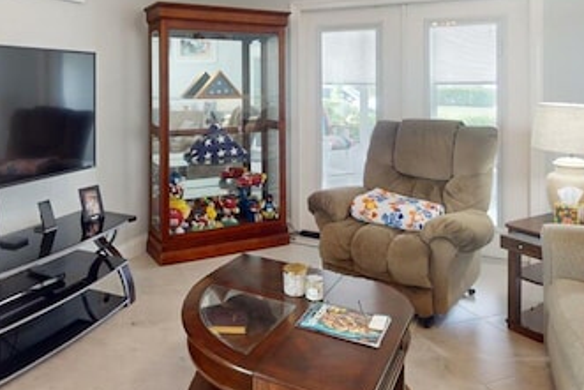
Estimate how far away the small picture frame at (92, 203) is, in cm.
280.7
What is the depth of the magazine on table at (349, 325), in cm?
165.8
